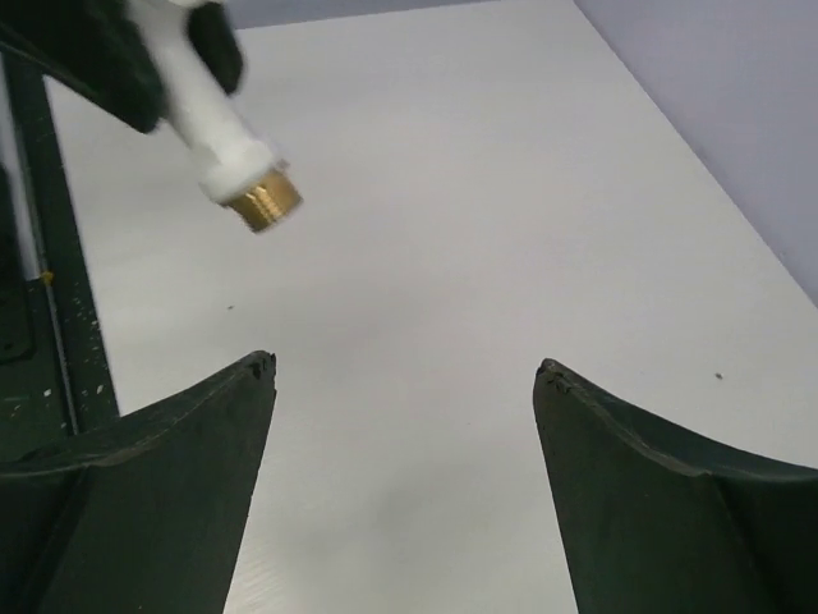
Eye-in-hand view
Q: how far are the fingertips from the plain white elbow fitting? roughly 2.9 inches
